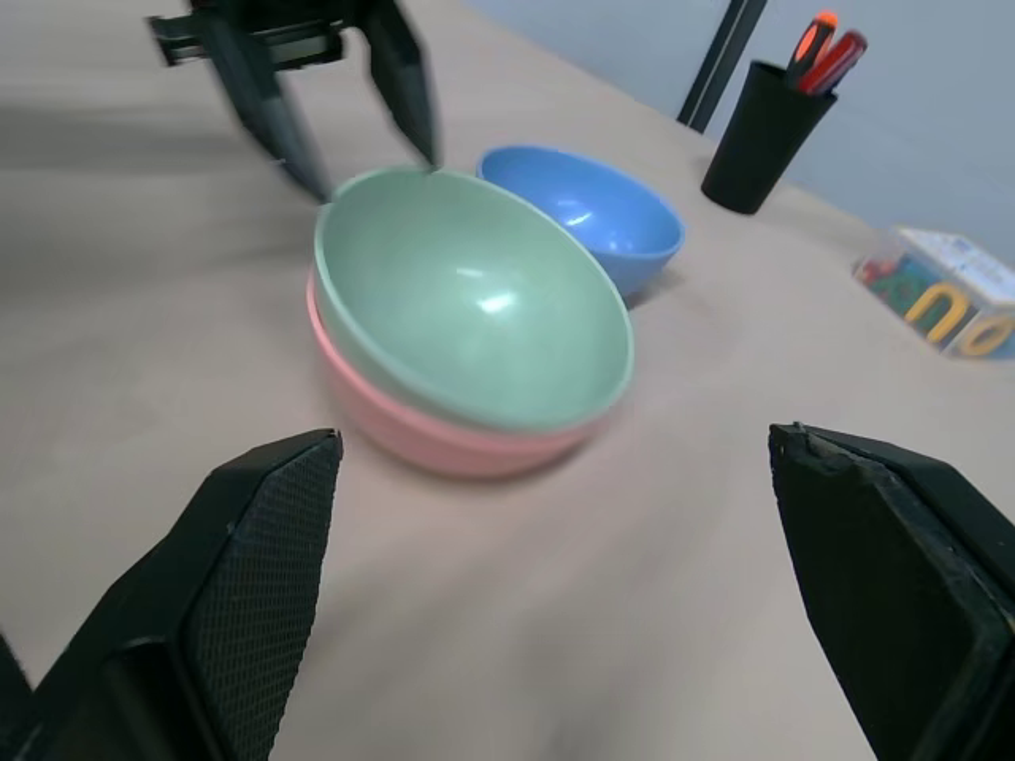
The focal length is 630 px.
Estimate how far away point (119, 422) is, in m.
0.231
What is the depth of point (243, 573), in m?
0.067
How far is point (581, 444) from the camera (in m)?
0.294
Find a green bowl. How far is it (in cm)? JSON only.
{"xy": [463, 302], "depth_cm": 31.0}
